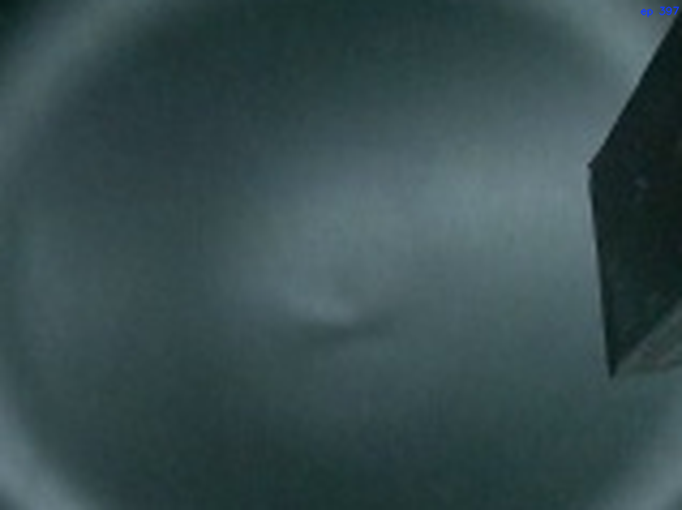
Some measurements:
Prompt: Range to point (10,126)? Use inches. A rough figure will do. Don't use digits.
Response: Seven inches

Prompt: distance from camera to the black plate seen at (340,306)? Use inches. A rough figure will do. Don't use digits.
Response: Eight inches

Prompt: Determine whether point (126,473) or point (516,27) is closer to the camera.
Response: Point (516,27)

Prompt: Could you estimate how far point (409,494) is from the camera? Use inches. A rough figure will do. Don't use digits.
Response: Eight inches

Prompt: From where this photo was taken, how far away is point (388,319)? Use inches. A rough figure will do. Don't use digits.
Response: Eight inches

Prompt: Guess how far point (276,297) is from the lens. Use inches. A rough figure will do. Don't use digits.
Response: Eight inches

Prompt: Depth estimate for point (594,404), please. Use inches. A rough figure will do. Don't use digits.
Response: Eight inches

